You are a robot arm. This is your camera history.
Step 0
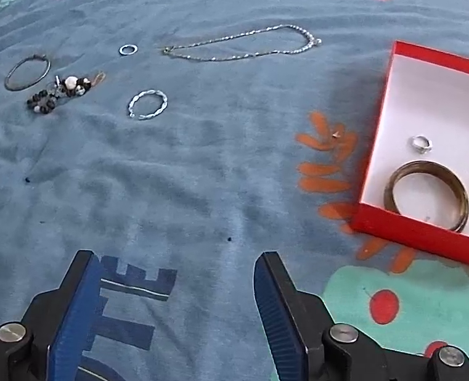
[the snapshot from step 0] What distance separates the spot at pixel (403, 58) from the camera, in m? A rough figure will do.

Around 0.35 m.

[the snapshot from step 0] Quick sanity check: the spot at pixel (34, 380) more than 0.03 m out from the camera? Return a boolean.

true

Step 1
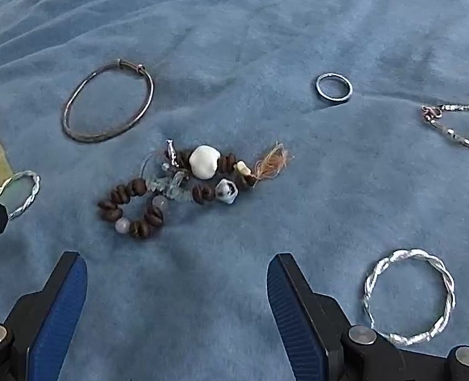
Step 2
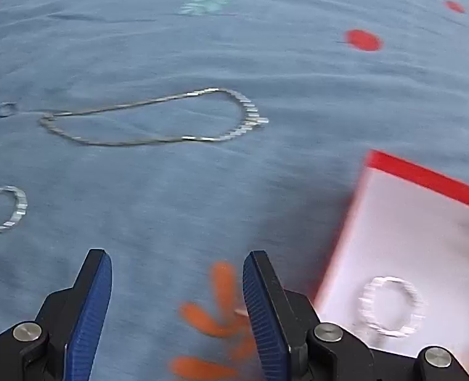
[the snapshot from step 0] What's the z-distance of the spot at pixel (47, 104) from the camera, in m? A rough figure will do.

I'd say 0.39 m.

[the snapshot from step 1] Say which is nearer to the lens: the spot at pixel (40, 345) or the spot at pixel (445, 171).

Looks like the spot at pixel (40, 345).

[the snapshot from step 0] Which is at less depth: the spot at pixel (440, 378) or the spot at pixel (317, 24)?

The spot at pixel (440, 378), I think.

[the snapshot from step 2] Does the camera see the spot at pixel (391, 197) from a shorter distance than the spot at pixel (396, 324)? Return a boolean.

false

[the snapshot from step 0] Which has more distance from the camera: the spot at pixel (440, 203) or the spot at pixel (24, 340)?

The spot at pixel (440, 203) is farther.

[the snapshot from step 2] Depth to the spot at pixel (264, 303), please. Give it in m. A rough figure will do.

Its depth is about 0.10 m.

